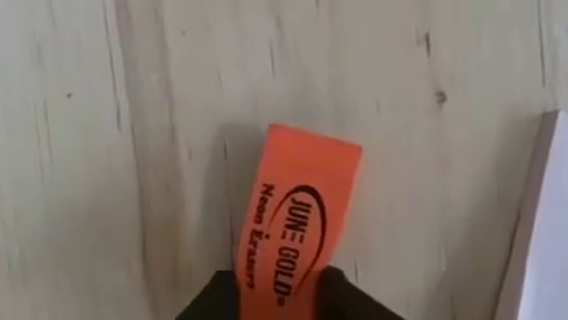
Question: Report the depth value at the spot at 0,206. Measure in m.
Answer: 0.102 m

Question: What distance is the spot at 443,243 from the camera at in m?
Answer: 0.111 m

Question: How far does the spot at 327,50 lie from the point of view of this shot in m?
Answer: 0.107 m

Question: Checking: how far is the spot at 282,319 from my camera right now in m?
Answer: 0.096 m

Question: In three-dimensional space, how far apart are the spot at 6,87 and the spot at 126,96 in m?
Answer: 0.025 m

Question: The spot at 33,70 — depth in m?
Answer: 0.101 m

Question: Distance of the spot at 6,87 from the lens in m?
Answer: 0.101 m

